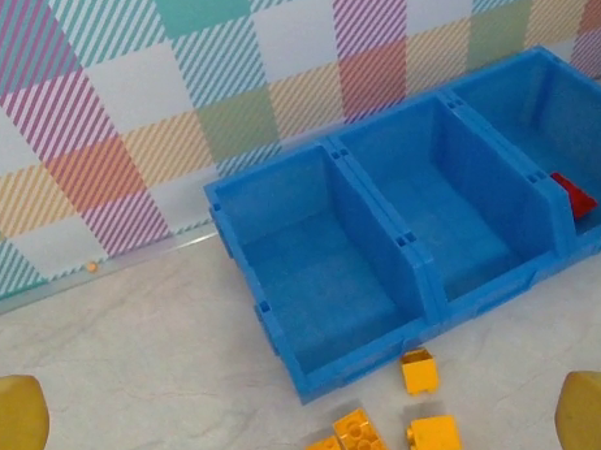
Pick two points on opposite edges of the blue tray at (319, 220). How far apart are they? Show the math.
Real size ≈ 24.6 cm
Opposite edges: (407, 101), (497, 303)
Size in pixels = √((497 - 407)² + (303 - 101)²) = 221 px
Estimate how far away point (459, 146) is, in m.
0.599
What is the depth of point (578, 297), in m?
0.543
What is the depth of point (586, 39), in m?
0.714
